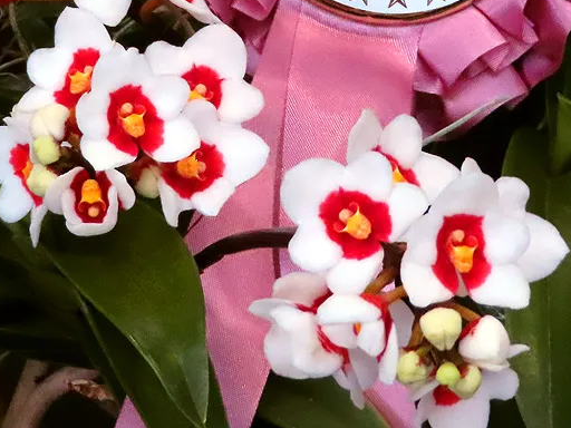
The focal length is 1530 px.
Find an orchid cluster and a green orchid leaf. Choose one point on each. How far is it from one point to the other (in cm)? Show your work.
Orchid cluster: pixel (406, 275), depth ≈ 25.0 cm
Green orchid leaf: pixel (145, 297), depth ≈ 27.4 cm
Gap in the image plane ≈ 4.5 cm
Depth gap = 27.4 - 25.0 = 2.4 cm
Total distance = √(gap in the image plane² + depth gap²) = √(4.5² + 2.4²) = 5.1 cm
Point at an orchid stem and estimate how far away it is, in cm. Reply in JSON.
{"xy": [243, 244], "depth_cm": 28.7}
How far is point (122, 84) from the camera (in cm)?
26.4
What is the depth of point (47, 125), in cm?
26.0
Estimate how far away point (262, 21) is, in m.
0.330
